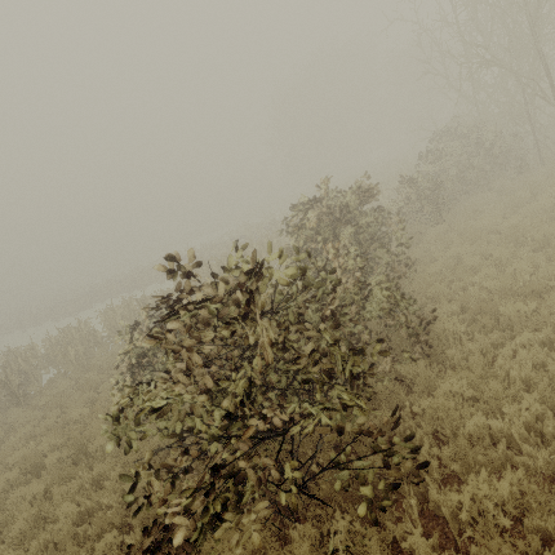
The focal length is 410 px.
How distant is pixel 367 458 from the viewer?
618 cm

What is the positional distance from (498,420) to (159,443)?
620 cm

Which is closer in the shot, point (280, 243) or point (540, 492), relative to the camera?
point (540, 492)

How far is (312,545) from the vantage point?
16.4 feet

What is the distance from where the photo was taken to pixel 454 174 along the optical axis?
1750 cm

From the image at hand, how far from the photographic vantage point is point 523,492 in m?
4.36

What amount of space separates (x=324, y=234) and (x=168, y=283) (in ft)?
90.2

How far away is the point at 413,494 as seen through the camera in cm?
514

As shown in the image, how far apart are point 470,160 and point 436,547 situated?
1687 cm

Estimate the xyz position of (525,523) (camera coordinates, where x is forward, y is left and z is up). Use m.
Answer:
(4.24, -2.48, -2.46)

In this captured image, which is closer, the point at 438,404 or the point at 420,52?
the point at 438,404

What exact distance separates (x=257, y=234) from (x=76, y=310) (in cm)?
1948

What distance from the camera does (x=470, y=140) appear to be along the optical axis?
19.2m

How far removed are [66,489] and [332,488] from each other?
5.59 m

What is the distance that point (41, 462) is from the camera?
31.3ft

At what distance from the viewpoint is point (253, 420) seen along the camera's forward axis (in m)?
4.14

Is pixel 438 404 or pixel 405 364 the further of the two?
pixel 405 364

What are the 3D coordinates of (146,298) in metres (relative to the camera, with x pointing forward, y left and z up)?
(19.01, 6.13, -0.98)

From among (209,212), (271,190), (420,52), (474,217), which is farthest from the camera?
(209,212)

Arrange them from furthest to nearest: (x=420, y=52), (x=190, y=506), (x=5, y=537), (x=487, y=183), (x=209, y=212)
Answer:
(x=209, y=212), (x=420, y=52), (x=487, y=183), (x=5, y=537), (x=190, y=506)
